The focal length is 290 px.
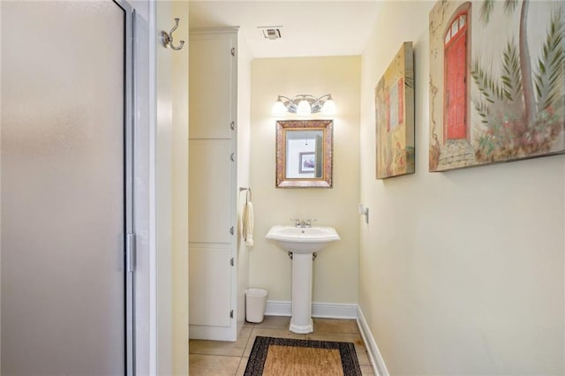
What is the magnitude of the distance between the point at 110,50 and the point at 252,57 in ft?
6.85

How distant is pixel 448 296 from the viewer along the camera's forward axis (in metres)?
1.03

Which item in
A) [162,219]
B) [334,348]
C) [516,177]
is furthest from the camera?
[334,348]

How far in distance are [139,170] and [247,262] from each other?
1972mm

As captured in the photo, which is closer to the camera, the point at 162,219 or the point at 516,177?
the point at 516,177

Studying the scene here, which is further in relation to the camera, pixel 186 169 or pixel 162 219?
pixel 186 169

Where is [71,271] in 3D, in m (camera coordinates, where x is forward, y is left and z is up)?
(0.83, 0.61, -0.24)

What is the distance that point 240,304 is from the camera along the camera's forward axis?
101 inches

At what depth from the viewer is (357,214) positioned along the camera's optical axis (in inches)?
113

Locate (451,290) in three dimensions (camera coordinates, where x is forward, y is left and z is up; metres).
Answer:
(1.00, -0.59, -0.36)

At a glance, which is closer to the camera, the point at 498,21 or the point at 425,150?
the point at 498,21

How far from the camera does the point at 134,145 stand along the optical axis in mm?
1086

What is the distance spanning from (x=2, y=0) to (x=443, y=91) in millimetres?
1239

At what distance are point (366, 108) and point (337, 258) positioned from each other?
1462 millimetres

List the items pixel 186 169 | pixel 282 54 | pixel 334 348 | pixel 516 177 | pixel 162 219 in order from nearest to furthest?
pixel 516 177, pixel 162 219, pixel 186 169, pixel 334 348, pixel 282 54

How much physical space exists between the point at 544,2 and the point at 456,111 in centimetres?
38

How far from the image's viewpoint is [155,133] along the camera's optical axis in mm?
1100

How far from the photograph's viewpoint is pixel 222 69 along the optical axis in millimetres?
2365

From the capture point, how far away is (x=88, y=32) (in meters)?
0.89

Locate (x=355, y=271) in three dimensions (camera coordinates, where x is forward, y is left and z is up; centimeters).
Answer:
(289, -73, -83)

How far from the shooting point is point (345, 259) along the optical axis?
2.89 m

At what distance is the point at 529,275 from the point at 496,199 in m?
0.20

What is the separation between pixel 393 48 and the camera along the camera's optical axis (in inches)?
68.2
